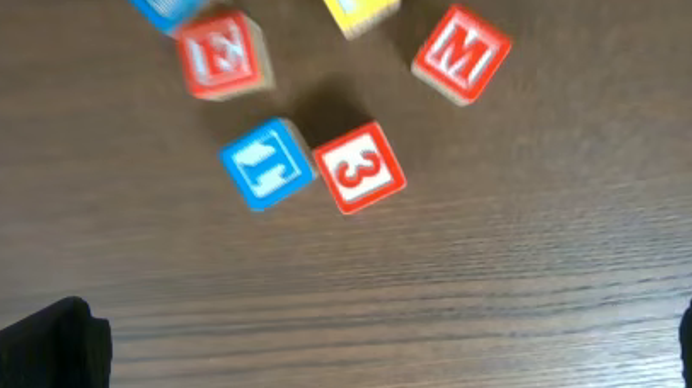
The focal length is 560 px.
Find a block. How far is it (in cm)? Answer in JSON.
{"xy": [466, 48], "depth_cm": 22.9}
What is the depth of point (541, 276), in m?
0.26
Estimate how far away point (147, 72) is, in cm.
26.5
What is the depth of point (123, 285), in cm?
26.8
